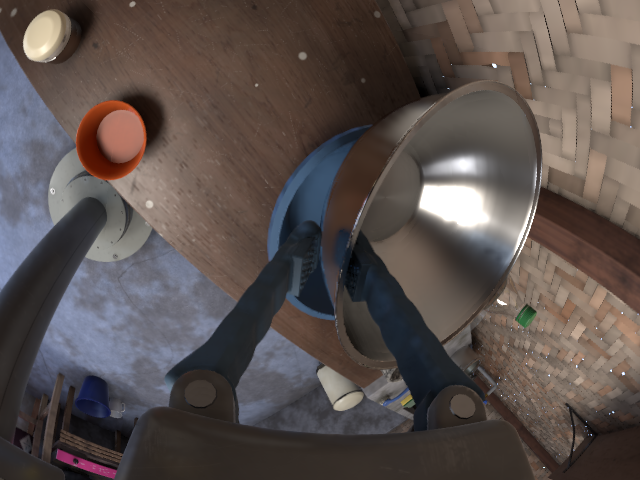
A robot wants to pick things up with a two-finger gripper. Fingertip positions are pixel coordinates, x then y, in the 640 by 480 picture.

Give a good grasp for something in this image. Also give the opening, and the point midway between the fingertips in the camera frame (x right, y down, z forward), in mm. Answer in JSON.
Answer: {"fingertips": [[38, 71], [71, 6]], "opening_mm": 83, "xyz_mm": [-305, -230, 139]}

